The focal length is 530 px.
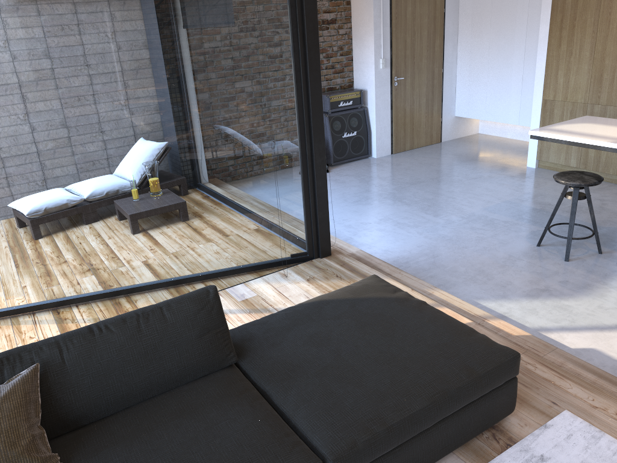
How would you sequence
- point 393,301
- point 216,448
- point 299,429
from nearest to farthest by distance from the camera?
point 216,448, point 299,429, point 393,301

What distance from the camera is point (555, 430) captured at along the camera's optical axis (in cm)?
231

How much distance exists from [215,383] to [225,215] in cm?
181

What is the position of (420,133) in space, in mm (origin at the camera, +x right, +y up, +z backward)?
(1641, 1558, -7844)

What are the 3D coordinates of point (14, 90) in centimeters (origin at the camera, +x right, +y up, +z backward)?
(-175, 89, -318)

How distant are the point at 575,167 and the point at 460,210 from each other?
71.1 inches

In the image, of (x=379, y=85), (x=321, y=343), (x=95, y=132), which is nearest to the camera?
(x=321, y=343)

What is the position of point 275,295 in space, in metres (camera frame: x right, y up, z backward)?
(-0.23, -0.38, -3.61)

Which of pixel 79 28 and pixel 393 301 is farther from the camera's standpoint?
pixel 79 28

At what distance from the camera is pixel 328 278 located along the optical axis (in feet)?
12.4

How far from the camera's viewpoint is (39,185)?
3.41m

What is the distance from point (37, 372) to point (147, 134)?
1968mm

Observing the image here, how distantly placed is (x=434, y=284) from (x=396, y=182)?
261 centimetres

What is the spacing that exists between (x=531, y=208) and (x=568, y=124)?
0.99m

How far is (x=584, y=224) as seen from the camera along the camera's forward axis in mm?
4868

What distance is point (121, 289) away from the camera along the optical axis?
379 cm

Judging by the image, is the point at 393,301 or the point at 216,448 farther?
the point at 393,301

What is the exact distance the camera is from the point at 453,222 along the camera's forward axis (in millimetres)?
5124

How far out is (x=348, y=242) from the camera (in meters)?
4.87

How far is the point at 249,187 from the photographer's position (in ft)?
12.4

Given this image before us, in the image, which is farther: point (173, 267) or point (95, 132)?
point (173, 267)

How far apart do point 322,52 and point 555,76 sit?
9.46 feet

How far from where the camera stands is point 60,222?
139 inches
